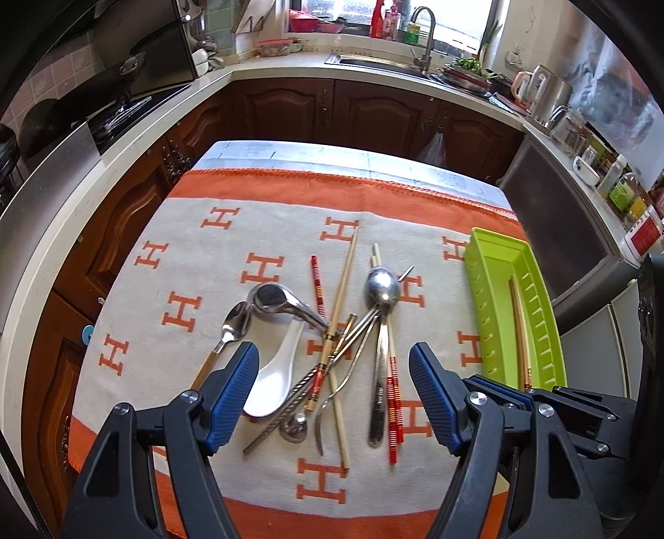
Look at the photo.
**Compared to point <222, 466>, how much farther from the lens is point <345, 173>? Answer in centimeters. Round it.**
24

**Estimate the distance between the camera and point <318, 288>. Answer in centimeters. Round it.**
29

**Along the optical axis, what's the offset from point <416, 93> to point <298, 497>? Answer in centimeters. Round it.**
-47

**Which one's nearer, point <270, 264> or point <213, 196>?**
point <270, 264>

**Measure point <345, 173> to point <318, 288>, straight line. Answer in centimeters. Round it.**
24

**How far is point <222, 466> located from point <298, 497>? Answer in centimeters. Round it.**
8

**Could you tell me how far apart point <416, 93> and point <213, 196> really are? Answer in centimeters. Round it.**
73

